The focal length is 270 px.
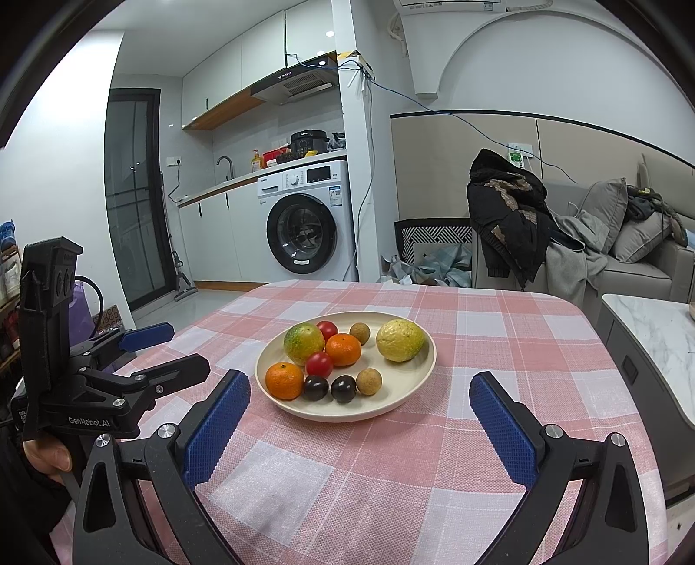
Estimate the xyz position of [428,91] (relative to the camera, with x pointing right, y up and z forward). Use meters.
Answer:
(0.456, 1.410, 1.336)

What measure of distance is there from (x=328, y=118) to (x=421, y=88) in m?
0.767

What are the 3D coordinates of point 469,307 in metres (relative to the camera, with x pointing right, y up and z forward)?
(0.178, -0.010, 0.412)

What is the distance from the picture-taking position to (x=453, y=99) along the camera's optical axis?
134.5cm

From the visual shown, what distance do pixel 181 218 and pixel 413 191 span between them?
2.107m

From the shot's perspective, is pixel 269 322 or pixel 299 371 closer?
pixel 299 371

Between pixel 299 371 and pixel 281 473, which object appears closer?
pixel 281 473

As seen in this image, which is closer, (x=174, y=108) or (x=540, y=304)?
(x=540, y=304)

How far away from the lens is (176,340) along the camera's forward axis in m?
0.388

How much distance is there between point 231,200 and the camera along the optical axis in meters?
1.723

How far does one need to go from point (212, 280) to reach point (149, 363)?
2123mm

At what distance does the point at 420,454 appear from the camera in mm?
181

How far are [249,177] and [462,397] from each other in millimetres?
1855

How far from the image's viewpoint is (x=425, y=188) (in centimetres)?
167.4

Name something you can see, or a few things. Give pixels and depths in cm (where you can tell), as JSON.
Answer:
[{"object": "yellow fruit", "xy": [400, 340], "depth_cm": 27.7}, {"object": "washing machine", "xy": [311, 235], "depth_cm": 160.6}, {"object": "cream plate", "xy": [424, 370]}, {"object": "black jacket", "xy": [506, 217], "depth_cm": 85.6}, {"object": "green-yellow round fruit", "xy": [303, 343], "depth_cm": 28.0}, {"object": "checked cloth", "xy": [391, 478], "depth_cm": 16.3}]

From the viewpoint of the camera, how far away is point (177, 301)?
206.3 centimetres

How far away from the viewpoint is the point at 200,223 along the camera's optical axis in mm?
1959

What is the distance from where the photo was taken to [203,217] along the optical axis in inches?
75.41
